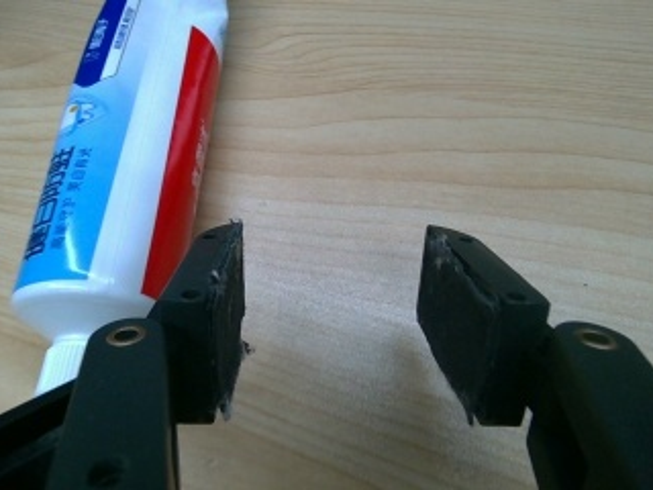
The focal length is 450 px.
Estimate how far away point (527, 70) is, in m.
0.169
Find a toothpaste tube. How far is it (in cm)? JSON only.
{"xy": [115, 209], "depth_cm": 10.7}
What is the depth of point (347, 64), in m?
0.179
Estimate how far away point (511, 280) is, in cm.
7.5
